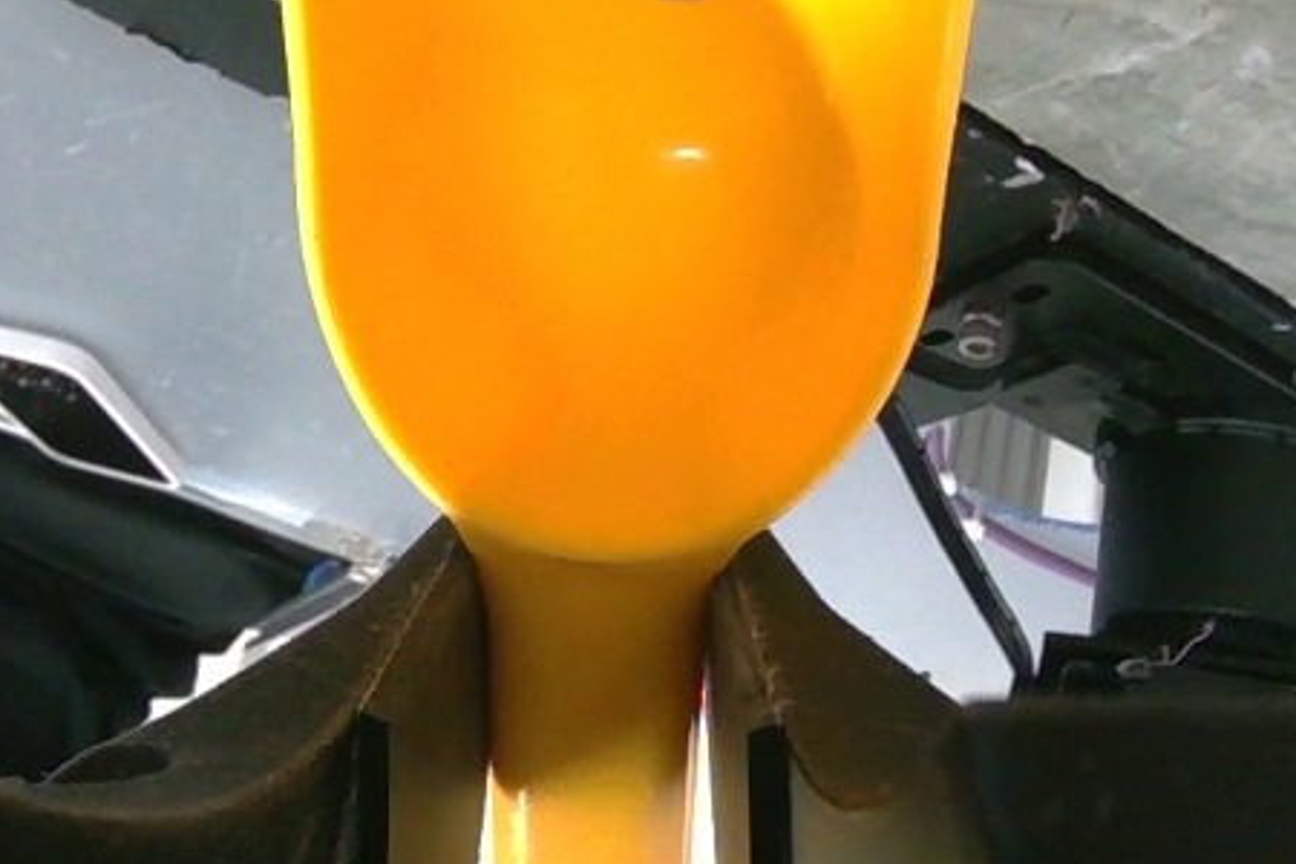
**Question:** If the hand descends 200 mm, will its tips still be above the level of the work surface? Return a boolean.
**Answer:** false

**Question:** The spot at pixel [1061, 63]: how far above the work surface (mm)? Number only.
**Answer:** 0

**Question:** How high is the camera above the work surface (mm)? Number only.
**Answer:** 179

